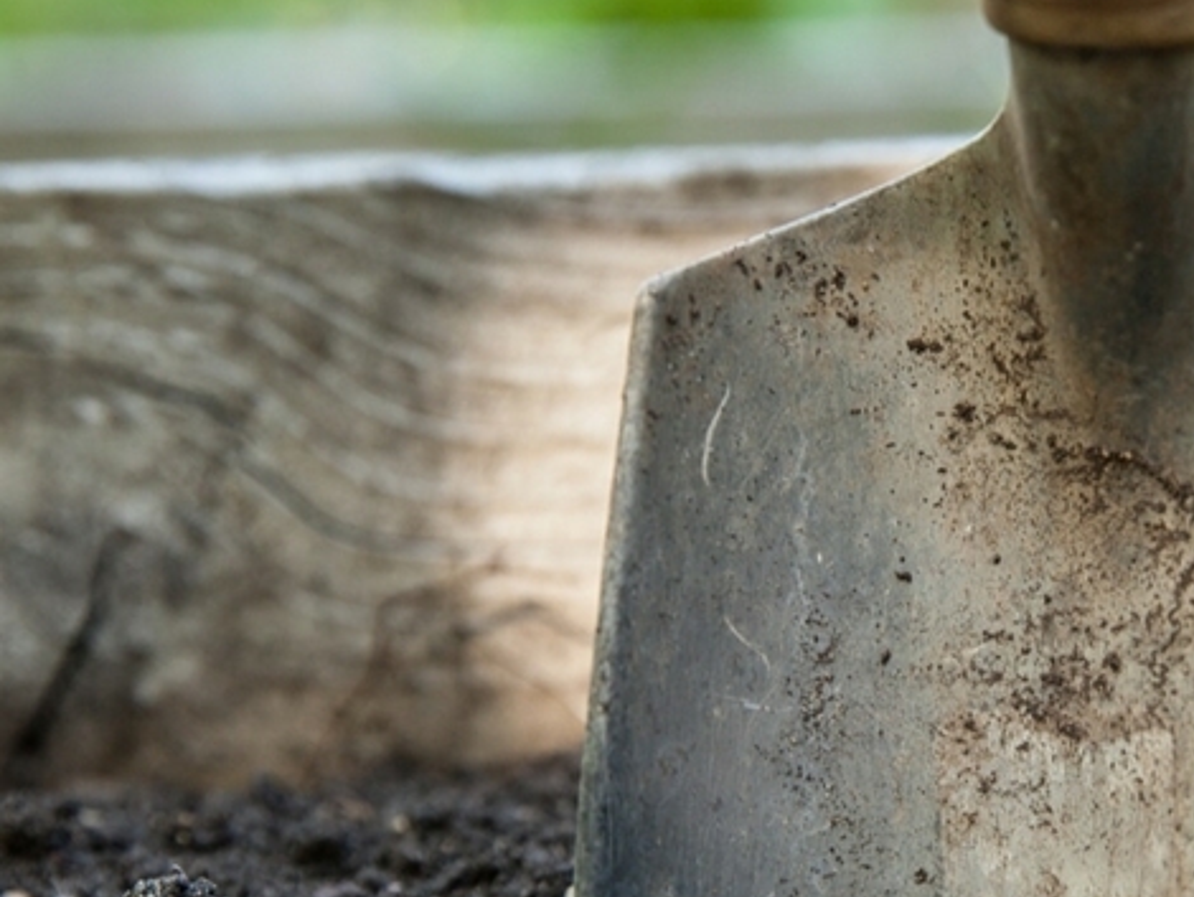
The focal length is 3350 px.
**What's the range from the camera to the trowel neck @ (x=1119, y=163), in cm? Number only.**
33.0

